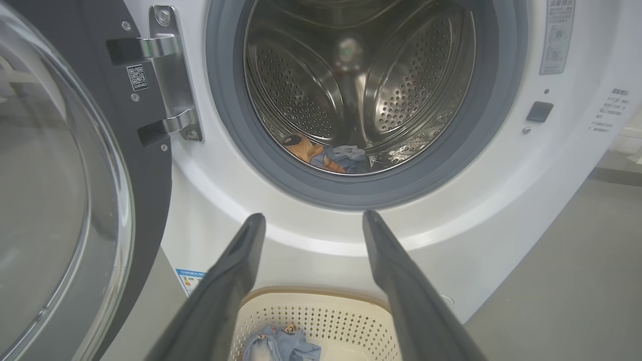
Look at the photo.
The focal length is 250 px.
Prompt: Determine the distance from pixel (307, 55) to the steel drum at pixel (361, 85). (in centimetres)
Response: 15.5

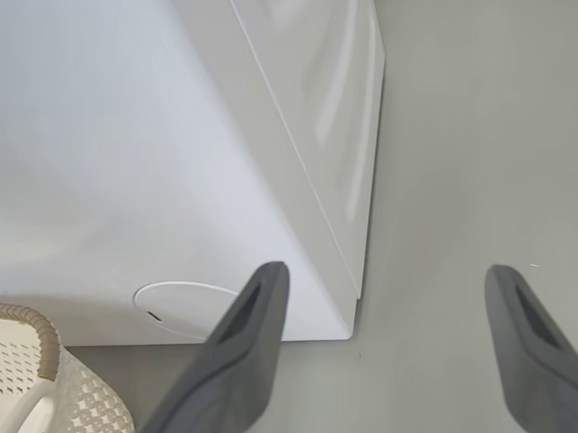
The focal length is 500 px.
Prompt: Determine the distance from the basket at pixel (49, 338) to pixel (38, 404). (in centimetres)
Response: 4.3

